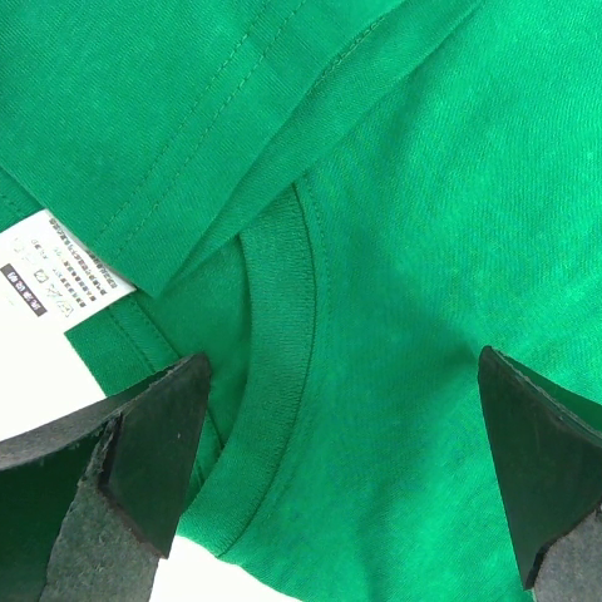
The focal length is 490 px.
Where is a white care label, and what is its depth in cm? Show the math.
Location: (52, 279)
Endpoints: (3, 233), (93, 314)
Apparent span = sqrt((93 - 3)**2 + (314 - 233)**2) = 121 px
Real span ~ 3.2 cm
Depth = focal length * real span / apparent span = 490 * 3.2 / 121 = 13.0 cm
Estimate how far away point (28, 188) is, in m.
0.126
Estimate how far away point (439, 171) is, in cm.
13.7
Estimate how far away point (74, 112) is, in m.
0.121
